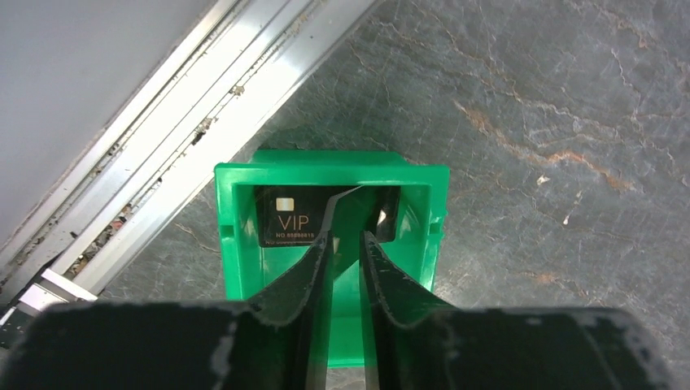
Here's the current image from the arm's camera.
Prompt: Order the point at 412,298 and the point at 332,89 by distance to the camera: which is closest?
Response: The point at 412,298.

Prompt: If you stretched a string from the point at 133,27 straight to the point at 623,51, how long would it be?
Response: Roughly 338 millimetres.

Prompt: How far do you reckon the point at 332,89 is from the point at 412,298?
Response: I get 187 millimetres.

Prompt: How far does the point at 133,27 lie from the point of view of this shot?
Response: Estimated at 222 millimetres.

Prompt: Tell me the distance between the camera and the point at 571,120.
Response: 267 millimetres, roughly.

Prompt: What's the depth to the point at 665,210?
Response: It's 306 millimetres away.

